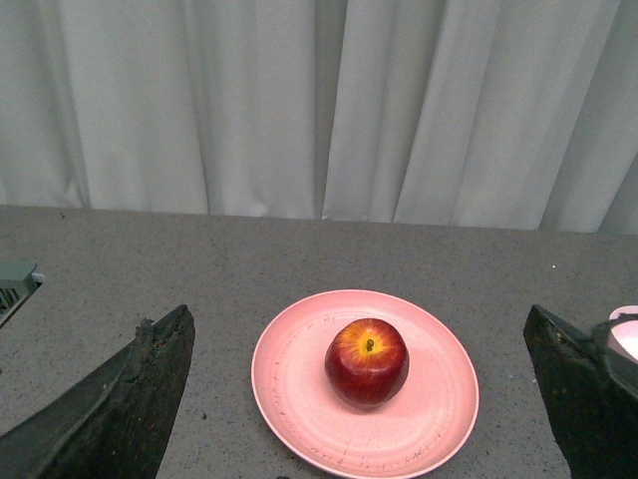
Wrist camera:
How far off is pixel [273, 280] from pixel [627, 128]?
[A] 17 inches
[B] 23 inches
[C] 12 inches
B

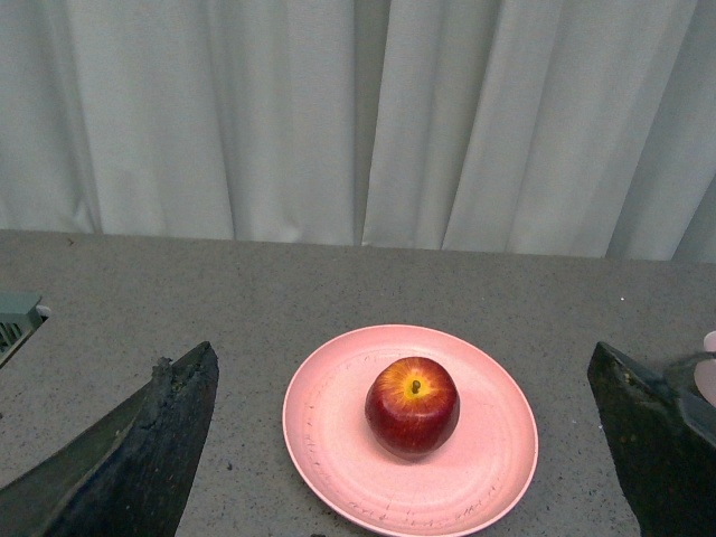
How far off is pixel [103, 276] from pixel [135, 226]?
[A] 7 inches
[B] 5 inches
B

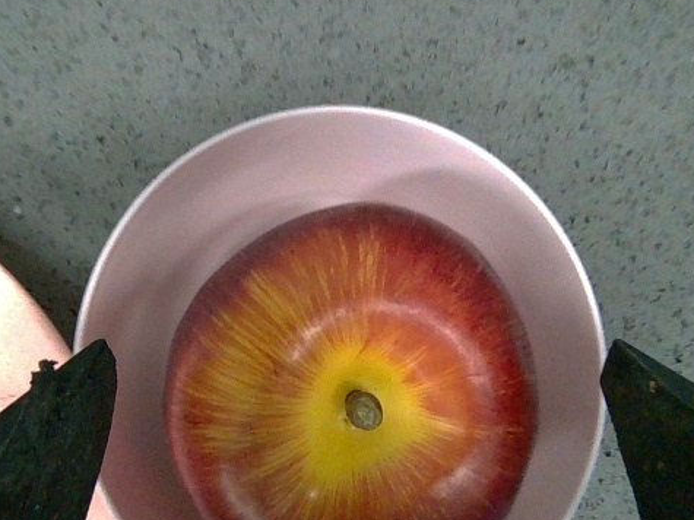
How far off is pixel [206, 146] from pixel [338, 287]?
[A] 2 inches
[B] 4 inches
A

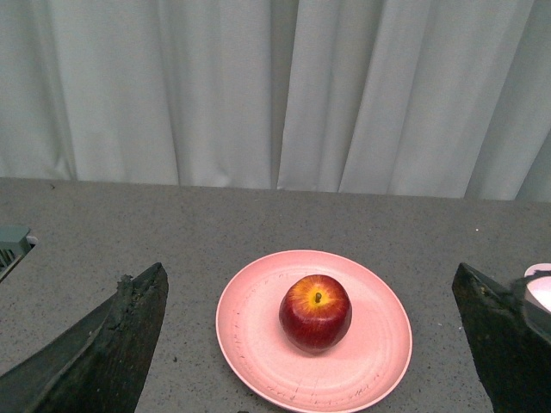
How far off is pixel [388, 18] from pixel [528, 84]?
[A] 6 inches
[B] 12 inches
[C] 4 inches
B

